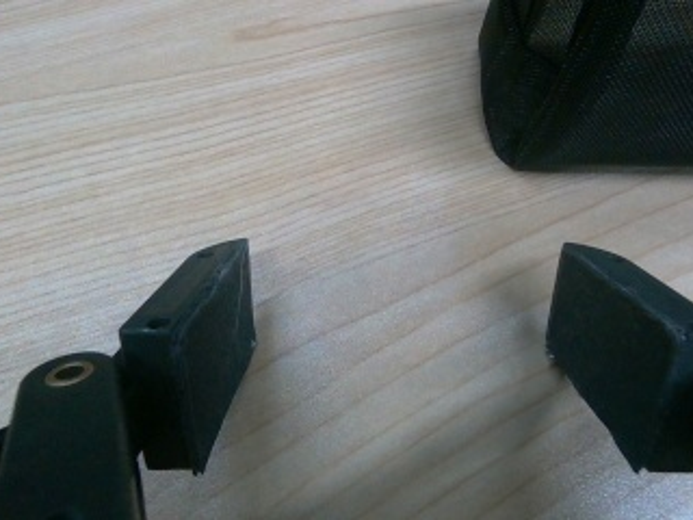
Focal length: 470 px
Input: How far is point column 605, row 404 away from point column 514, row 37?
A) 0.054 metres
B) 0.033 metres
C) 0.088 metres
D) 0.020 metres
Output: C
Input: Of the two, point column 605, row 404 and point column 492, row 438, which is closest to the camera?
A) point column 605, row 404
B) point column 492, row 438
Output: A
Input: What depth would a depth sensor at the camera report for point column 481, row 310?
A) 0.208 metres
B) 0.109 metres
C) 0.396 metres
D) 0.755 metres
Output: B
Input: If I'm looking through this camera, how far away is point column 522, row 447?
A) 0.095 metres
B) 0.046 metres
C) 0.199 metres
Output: A
